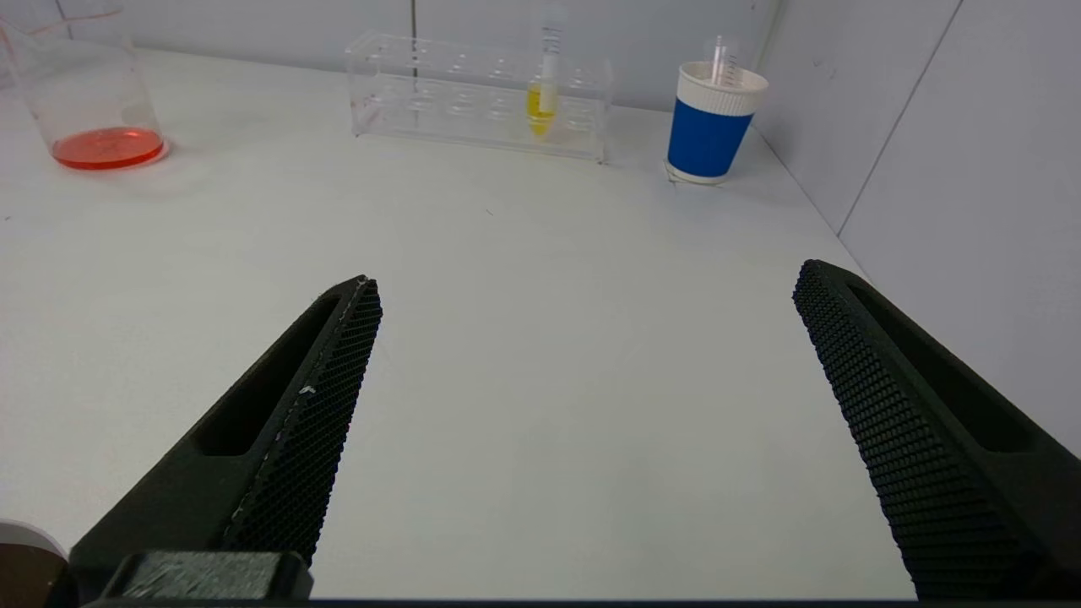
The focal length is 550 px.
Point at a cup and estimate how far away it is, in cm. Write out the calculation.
Position in the image: (714, 106)
Edges: (701, 182), (722, 85)
Size in pixels = sqrt((722 - 701)**2 + (182 - 85)**2) = 99 px
Actual size ~ 8.7 cm
Distance from the camera = focal length * actual size / size in pixels = 550 * 8.7 / 99 = 48.3 cm
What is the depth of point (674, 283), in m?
0.383
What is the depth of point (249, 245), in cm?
35.8
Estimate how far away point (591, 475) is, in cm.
25.2
